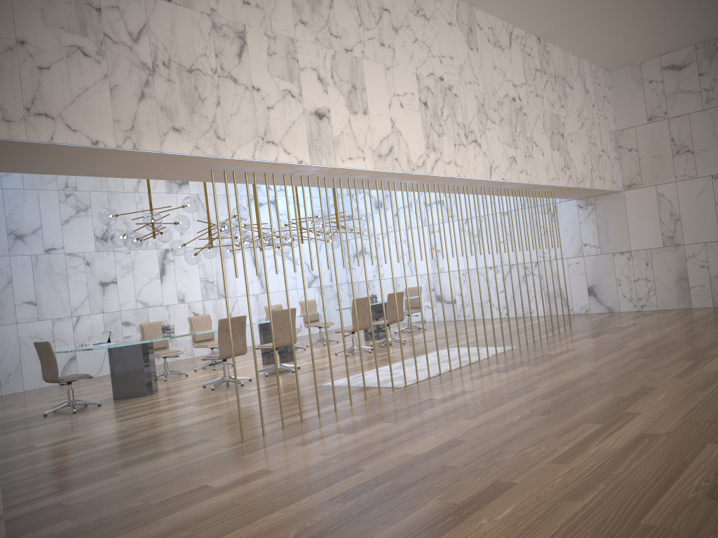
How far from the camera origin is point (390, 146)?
7.10 m

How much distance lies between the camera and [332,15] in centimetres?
656

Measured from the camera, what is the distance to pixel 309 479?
4261mm

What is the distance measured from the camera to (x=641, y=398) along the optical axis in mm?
5423

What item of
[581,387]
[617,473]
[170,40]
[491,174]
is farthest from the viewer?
[491,174]

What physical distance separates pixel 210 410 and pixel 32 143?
397 cm

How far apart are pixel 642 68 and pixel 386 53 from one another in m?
7.64

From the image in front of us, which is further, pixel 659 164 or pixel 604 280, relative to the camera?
pixel 604 280

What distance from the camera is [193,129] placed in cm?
513

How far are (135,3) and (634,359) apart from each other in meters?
6.44

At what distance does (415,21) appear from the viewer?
7.72 m

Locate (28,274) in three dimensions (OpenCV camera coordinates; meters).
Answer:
(-6.18, 0.11, 11.62)

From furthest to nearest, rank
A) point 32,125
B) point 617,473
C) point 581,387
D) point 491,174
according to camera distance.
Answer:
point 491,174
point 581,387
point 32,125
point 617,473

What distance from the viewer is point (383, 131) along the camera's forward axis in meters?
7.03

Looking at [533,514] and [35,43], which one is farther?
[35,43]

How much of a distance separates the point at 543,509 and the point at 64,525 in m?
2.92

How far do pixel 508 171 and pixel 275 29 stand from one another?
177 inches

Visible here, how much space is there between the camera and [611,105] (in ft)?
42.0

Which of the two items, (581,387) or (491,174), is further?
(491,174)

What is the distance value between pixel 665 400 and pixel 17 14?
575 centimetres

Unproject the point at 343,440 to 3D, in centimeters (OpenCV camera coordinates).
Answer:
(-13, 144, 519)

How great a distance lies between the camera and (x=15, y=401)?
1020 cm

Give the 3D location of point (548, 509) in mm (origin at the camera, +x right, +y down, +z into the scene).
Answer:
(1000, 1270, 3279)
